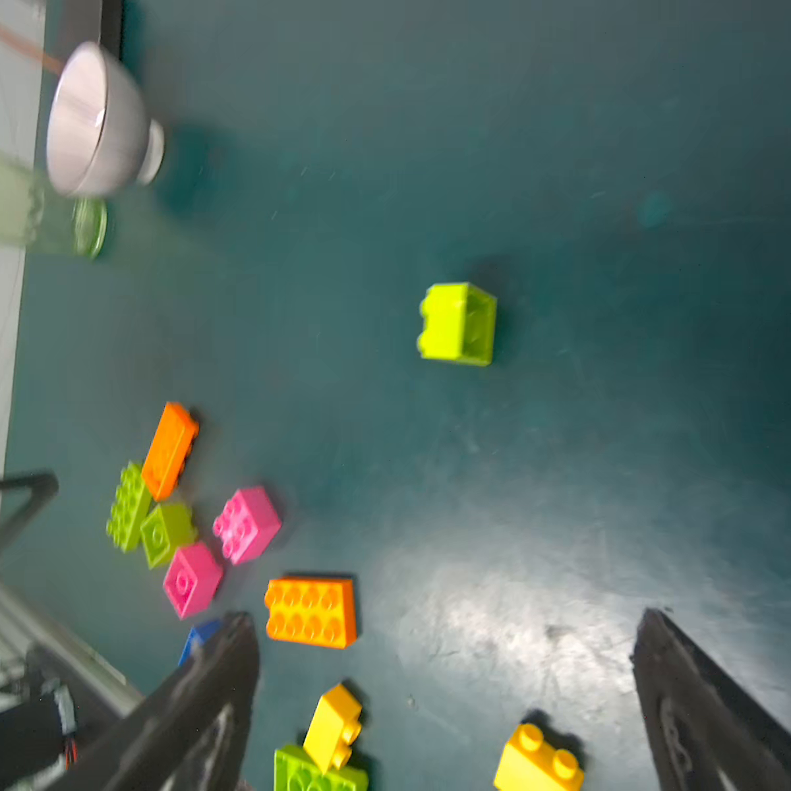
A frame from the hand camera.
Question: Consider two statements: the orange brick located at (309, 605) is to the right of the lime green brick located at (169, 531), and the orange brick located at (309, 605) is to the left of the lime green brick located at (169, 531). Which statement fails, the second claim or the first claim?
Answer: The second claim

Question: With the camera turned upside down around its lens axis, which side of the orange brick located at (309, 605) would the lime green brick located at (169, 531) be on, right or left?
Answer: Right

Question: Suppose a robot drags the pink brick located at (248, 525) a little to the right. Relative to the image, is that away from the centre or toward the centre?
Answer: Toward the centre

